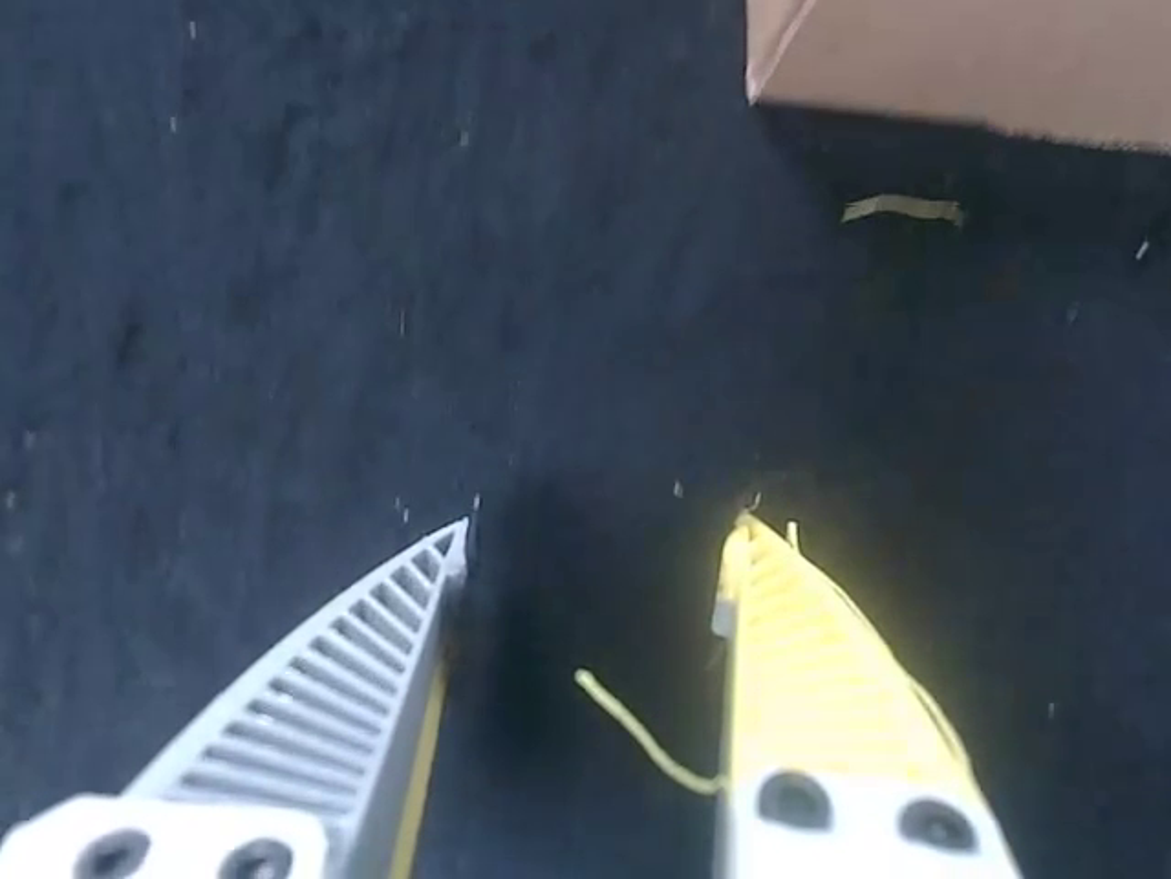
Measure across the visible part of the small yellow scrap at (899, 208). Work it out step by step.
Real size ≈ 2.4 cm
Opposite edges: (846, 206), (965, 212)
Size in pixels = √((965 − 846)² + (212 − 206)²) = 119 px
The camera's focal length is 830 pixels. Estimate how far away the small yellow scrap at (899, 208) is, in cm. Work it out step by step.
Distance = focal length × real size ÷ size in pixels = 830 × 2.4 ÷ 119 = 16.7 cm
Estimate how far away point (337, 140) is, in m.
0.155
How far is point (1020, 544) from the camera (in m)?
0.154
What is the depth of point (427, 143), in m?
0.157
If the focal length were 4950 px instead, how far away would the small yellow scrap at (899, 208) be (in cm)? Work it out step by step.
Distance = focal length × real size ÷ size in pixels = 4950 × 2.4 ÷ 119 = 99.8 cm
